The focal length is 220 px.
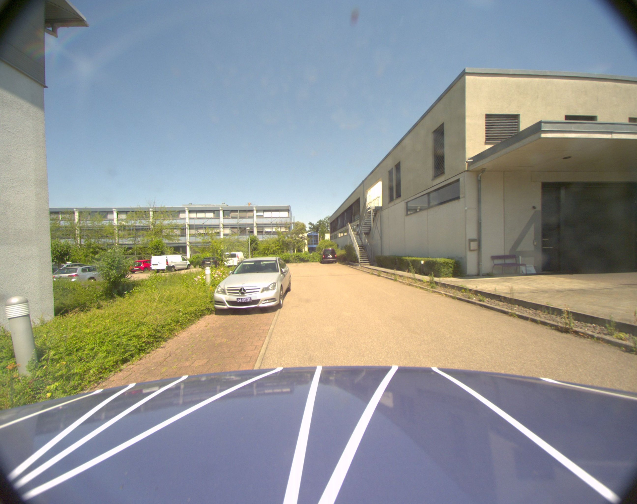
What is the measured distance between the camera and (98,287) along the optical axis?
42.8 feet

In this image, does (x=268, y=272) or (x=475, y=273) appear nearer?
(x=268, y=272)

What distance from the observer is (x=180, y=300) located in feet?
20.9

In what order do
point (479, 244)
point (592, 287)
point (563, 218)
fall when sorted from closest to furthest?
point (592, 287) → point (479, 244) → point (563, 218)

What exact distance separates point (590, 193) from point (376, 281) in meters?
11.0

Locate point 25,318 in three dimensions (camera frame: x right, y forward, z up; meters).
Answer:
(-7.44, 5.66, -1.61)

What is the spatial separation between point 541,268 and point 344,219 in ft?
96.6

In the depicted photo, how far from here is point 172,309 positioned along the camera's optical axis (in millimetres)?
5239

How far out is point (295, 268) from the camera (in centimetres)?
2296

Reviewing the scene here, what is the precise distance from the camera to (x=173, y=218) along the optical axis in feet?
132

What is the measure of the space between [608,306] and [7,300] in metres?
14.2

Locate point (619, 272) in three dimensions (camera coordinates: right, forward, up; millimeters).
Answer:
(13986, 10451, -856)

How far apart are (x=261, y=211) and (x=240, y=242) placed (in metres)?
9.19

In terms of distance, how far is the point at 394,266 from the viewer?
14874mm

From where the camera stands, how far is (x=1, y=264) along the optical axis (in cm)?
524

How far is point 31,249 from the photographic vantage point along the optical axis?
5.81 m

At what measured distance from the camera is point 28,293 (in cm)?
573

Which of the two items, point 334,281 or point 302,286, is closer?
point 302,286

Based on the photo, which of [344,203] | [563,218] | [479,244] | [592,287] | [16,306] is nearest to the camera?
[16,306]

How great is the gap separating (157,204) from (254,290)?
37.2 metres

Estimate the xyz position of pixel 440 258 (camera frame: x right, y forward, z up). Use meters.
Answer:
(6.41, 11.92, -0.21)

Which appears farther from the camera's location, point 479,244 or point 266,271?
point 479,244

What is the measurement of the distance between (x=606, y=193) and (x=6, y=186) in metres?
22.2
